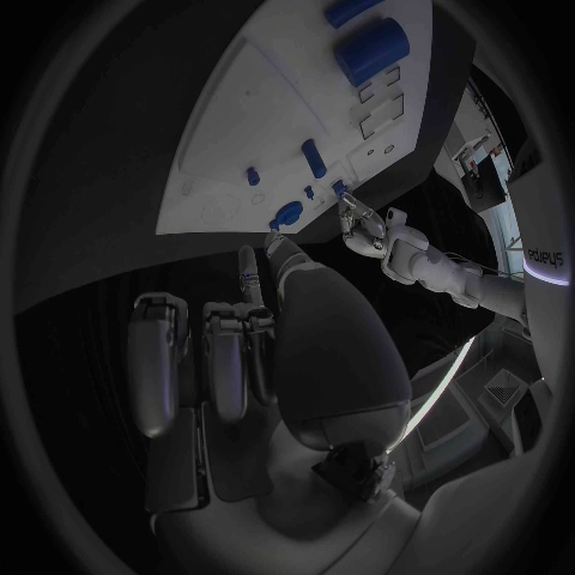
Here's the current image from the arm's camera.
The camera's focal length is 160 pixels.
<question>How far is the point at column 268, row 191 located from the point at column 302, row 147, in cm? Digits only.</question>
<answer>9</answer>
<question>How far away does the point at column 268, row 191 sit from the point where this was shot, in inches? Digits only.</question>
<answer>9</answer>
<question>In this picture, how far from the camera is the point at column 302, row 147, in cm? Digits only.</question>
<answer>16</answer>
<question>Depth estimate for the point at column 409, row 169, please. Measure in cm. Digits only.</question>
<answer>36</answer>
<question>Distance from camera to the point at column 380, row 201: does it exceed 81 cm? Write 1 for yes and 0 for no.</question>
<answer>0</answer>
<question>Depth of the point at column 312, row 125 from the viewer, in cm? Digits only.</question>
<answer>14</answer>
